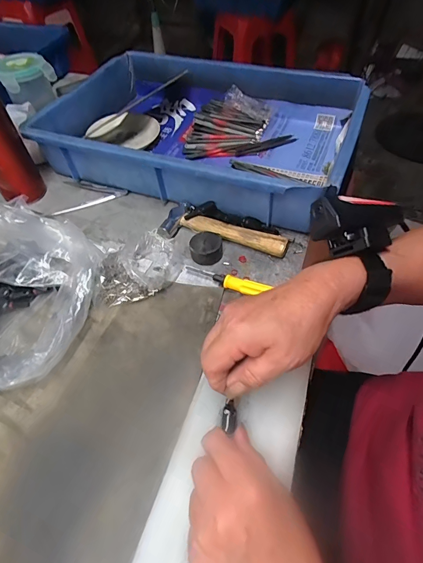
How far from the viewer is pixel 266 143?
0.549 metres

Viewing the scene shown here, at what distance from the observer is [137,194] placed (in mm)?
493

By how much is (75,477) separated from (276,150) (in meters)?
0.499

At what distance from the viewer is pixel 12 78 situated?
0.532 m

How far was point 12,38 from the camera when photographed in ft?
2.583

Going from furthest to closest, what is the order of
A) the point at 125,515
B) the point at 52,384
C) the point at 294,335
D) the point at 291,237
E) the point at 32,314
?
the point at 291,237 > the point at 32,314 > the point at 52,384 > the point at 125,515 > the point at 294,335

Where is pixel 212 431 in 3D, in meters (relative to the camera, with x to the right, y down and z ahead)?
(0.001, 0.114, 0.262)

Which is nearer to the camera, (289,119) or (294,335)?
(294,335)

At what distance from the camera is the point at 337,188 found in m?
0.364

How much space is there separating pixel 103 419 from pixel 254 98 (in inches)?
21.56

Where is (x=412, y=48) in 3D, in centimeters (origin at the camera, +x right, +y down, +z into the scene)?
(115.2, -133.5, 197.0)

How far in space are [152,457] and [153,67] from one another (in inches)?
25.69

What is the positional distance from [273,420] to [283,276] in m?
0.168

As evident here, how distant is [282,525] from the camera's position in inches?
8.04

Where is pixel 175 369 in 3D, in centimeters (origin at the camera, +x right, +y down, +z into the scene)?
(-3.4, 8.4, 32.8)

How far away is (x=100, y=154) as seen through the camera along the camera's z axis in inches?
17.67

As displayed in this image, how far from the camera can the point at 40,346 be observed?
0.323 meters

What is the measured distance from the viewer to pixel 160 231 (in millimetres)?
435

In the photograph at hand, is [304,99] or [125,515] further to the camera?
[304,99]

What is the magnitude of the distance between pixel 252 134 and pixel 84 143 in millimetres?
257

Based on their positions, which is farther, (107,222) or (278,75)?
(278,75)

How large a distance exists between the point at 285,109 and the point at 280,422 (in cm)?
51.3

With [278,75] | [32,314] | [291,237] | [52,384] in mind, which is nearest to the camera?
[52,384]
